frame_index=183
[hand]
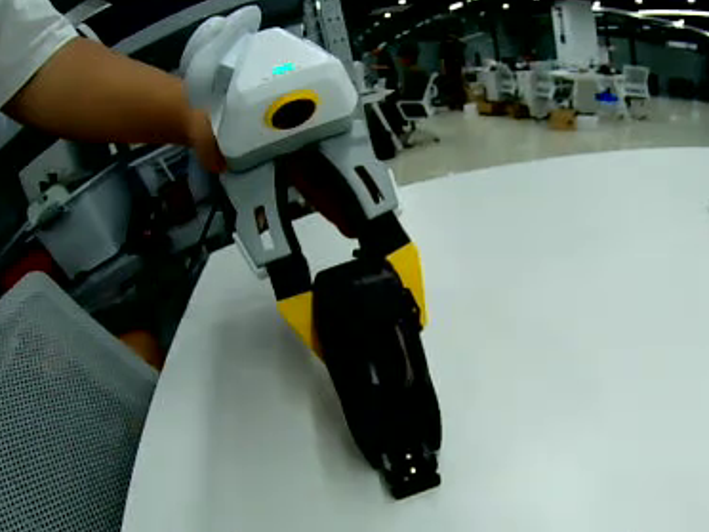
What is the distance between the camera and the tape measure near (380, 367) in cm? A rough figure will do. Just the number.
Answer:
17
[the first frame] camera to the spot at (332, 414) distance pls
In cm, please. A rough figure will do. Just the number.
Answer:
22
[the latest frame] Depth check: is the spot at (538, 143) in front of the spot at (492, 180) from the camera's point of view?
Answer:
no
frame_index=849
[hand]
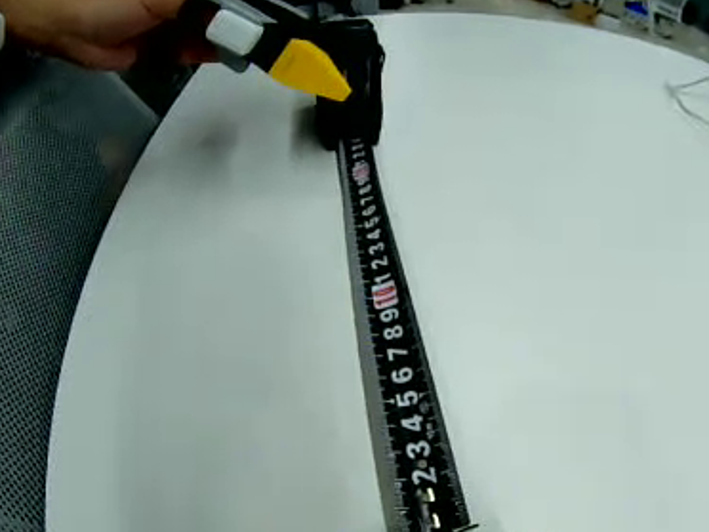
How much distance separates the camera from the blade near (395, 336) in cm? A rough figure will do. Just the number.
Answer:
16
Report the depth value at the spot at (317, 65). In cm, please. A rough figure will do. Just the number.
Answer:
22
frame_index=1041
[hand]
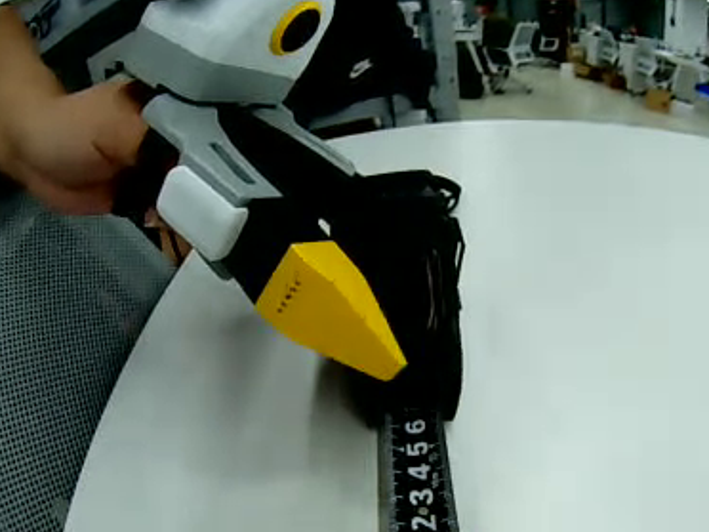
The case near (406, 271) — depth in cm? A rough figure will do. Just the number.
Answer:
14
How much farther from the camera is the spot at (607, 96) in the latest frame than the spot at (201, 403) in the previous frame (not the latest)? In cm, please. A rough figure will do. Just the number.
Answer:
287
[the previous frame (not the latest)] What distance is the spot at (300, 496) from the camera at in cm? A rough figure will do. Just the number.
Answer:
13
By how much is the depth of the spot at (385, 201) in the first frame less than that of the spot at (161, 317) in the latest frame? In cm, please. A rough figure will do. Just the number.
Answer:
4
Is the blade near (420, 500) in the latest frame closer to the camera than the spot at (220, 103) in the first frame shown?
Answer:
yes
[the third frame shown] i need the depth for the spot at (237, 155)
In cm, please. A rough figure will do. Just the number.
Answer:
16
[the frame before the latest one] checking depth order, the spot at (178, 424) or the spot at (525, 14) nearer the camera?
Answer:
spot at (178, 424)
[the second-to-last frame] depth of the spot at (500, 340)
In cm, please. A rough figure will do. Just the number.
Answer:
16
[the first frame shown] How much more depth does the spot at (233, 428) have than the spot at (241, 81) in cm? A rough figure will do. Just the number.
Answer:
6
